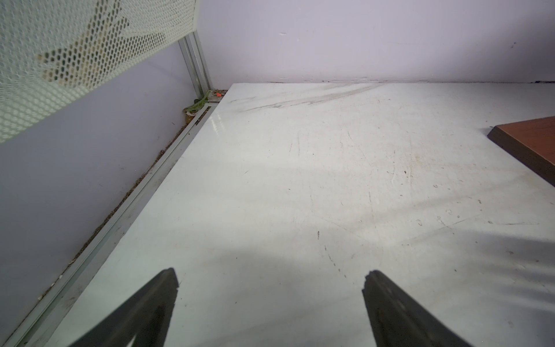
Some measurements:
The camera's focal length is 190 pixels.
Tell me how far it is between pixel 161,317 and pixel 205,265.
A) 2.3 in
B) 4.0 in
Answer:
B
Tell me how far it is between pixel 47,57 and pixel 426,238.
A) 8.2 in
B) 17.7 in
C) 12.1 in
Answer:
C
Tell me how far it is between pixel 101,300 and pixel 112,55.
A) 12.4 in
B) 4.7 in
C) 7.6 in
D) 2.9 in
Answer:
C
